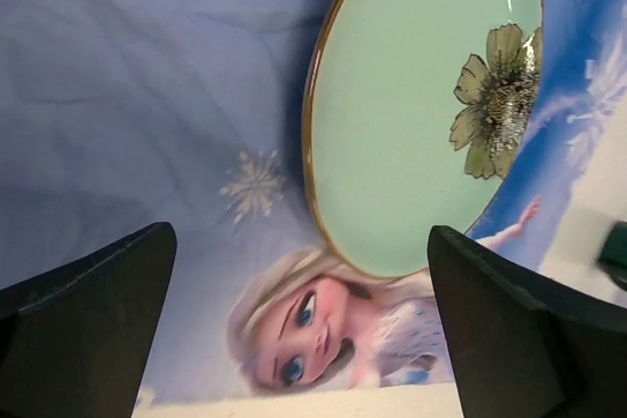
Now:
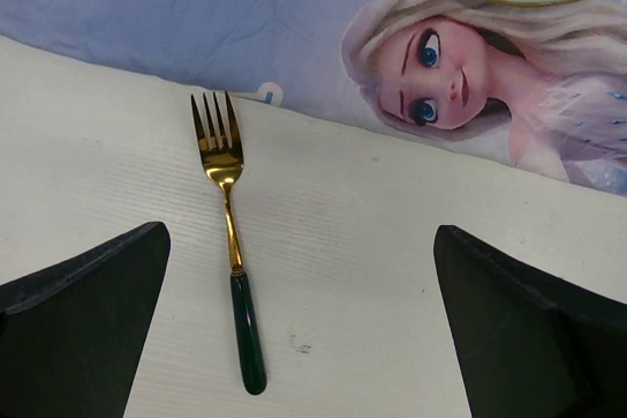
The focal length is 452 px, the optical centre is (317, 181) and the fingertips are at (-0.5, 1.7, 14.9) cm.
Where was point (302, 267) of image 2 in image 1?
out of view
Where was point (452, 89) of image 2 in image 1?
[318, 342]
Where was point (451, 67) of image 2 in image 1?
[320, 321]
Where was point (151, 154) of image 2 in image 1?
out of view
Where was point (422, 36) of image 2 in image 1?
[304, 298]
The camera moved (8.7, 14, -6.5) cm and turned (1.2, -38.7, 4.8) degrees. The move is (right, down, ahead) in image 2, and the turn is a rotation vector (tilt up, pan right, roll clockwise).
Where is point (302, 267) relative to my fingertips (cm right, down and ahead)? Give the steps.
In image 1: out of view, so can't triangulate
Depth by eye ≈ 27.9 cm
Right of the camera = (x − centre x) × depth / focal length = (302 − 317) × 27.9 / 452 = -0.9 cm
Down from the camera = (y − centre y) × depth / focal length = (267 − 181) × 27.9 / 452 = 5.3 cm
From the fingertips = (right, down, depth) − fingertips = (-0.9, 5.3, 27.9) − (-0.5, 1.7, 14.9) = (-0.4, 3.6, 13.0) cm
Between the fingers? no
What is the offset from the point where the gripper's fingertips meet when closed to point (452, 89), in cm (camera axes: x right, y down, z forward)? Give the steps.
In image 1: (318, 342)
Lens distortion: small
Corrected for the turn = (318, 342) rotated by (-1.2, 38.7, -4.8) degrees = (704, 387)
Shift in y = 387 − 89 = 298 px
Pixels from centre = 387 − 181 = 206 px
Depth = (focal length × move down − pixels from centre × move ahead) / shift = (452 × 14 − 206 × (-6.5)) / 298 = (6328 − (-1339)) / 298 = 7667 / 298 = 25.7 cm
Right of the camera = (x − centre x) × depth / focal length = (452 − 317) × 25.7 / 452 = 7.7 cm
Down from the camera = (y − centre y) × depth / focal length = (89 − 181) × 25.7 / 452 = -5.2 cm
From the fingertips = (right, down, depth) − fingertips = (7.7, -5.2, 25.7) − (-0.5, 1.7, 14.9) = (8.2, -6.9, 10.8) cm
Between the fingers? no
